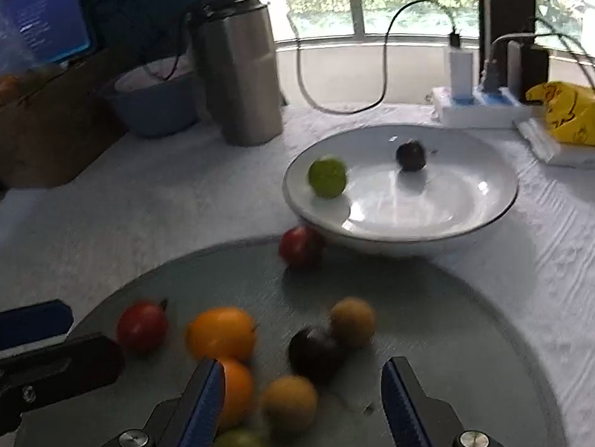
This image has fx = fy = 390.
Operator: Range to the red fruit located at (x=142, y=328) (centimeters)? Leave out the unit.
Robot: 20.8
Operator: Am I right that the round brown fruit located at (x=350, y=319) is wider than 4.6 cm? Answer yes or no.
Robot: No.
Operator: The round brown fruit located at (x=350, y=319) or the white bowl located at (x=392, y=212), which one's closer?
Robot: round brown fruit
